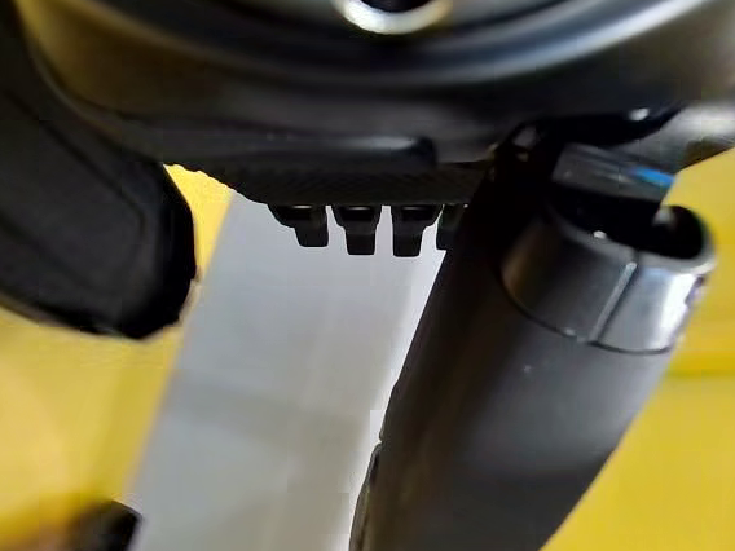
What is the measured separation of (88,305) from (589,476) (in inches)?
10.88

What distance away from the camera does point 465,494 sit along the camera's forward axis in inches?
2.79

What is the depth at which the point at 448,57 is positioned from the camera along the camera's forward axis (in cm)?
4.3

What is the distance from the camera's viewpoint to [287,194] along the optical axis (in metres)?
0.079

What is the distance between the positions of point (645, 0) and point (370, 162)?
3.5 centimetres

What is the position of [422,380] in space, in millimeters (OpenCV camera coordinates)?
(10, 19, 70)

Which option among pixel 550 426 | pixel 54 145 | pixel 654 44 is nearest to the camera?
pixel 654 44

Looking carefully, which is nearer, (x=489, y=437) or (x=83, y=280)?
(x=489, y=437)

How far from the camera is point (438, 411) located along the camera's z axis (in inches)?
2.64

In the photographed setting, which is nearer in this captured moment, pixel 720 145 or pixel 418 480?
pixel 720 145

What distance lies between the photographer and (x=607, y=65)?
40 millimetres

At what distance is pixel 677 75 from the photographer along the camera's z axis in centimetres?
4.1

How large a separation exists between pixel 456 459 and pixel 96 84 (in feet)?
0.253

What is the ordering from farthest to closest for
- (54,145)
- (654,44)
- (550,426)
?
(54,145), (550,426), (654,44)

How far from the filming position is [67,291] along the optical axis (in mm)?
228

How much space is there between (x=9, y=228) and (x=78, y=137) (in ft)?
0.172

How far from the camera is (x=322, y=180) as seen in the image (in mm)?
70

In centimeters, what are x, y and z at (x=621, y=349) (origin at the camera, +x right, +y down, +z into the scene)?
(3.5, 1.0, 5.2)

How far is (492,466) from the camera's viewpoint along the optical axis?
0.066 metres

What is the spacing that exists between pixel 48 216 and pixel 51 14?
197 mm

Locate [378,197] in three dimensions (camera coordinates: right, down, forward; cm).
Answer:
(0.2, -1.6, 7.8)

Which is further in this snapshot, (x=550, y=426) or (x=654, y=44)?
(x=550, y=426)
